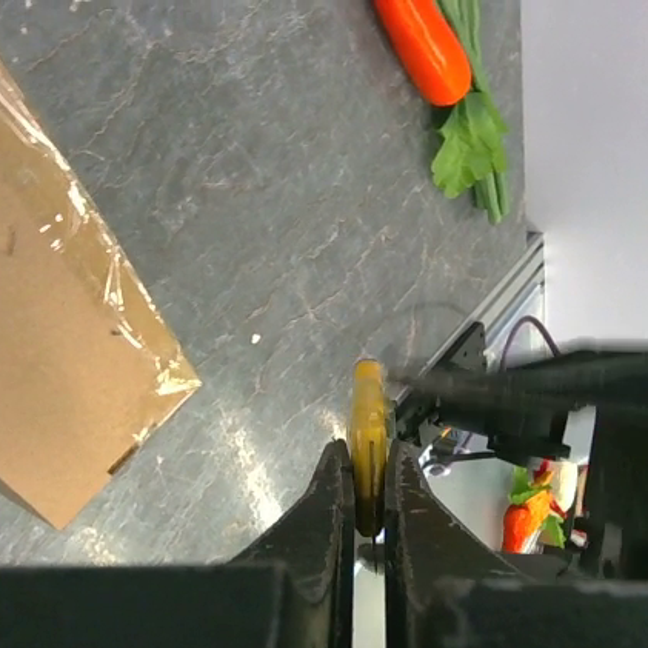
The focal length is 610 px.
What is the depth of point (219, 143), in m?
0.339
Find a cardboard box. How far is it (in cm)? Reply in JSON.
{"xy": [23, 337], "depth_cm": 22.1}
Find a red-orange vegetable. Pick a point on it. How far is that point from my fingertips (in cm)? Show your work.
Where the fingertips would meet: at (370, 450), depth ≈ 14.9 cm
Red-orange vegetable: at (430, 53), depth ≈ 44.2 cm
Forward = object depth - fingertip depth = 44.2 - 14.9 = 29.3 cm
Right of the fingertips ≈ 3.9 cm
Down from the fingertips ≈ -25.4 cm
Total distance = √(forward² + right² + down²) = √(29.3² + 3.9² + (-25.4)²) = 39.0 cm
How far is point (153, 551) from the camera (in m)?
0.361
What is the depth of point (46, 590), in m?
0.033
